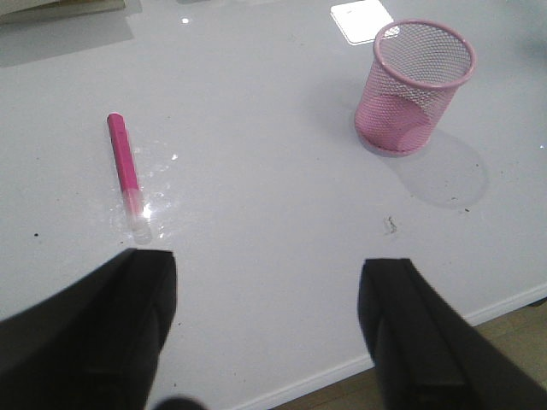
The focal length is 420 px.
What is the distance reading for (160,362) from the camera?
314 millimetres

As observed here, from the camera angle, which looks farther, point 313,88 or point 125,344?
point 313,88

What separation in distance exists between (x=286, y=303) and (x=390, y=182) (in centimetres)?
15.9

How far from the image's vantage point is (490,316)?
1.132 feet

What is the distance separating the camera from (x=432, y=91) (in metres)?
0.352

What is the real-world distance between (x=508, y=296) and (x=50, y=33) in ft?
1.831

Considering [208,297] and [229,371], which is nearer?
[229,371]

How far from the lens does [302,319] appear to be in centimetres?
33.7

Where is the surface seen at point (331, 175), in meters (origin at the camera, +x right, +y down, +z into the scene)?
(0.056, -0.010, 0.412)

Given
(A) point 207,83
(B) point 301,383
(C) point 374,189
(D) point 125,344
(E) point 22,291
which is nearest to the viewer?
(D) point 125,344

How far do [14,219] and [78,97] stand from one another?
0.149 metres

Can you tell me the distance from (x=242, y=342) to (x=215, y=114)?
23.5cm

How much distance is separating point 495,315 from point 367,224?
12.5cm

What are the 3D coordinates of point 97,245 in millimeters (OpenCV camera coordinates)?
(-152, 51, 361)

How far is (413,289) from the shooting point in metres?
0.097

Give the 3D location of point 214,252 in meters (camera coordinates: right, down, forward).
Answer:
(-0.052, 0.058, 0.363)

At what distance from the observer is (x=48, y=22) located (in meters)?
0.514

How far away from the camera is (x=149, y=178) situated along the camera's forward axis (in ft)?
1.315

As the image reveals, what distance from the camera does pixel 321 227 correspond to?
0.381 metres

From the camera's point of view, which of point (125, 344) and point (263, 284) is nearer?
point (125, 344)

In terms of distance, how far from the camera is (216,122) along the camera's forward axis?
44.2 centimetres

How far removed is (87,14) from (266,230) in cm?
36.9

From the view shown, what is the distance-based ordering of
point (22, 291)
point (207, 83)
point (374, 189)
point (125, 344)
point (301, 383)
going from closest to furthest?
point (125, 344), point (301, 383), point (22, 291), point (374, 189), point (207, 83)
